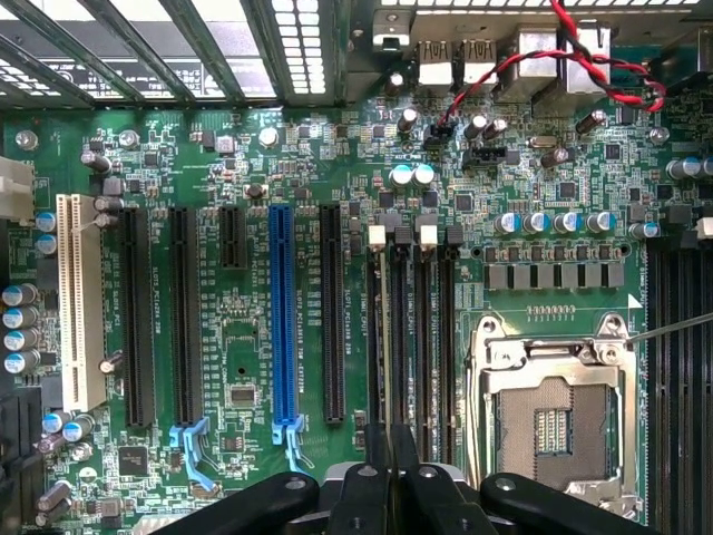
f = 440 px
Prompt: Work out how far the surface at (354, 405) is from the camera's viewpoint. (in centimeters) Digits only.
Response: 19.1

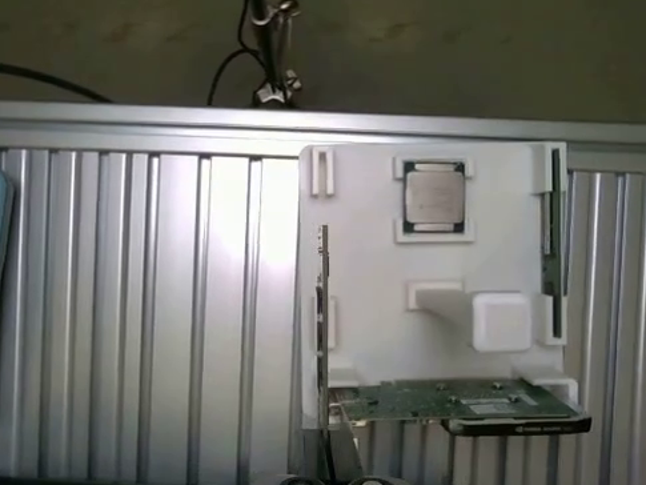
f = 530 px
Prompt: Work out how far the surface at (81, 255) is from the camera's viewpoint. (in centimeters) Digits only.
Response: 39.5

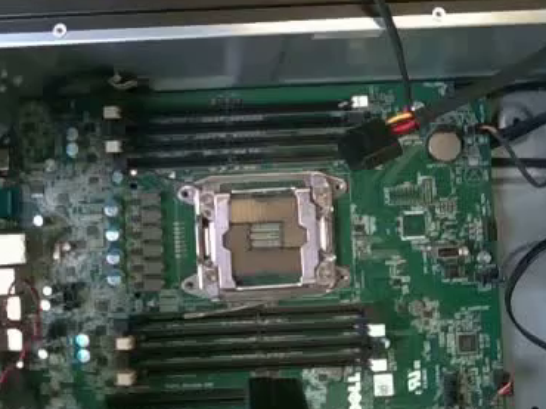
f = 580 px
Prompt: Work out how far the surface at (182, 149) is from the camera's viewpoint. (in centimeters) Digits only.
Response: 35.5

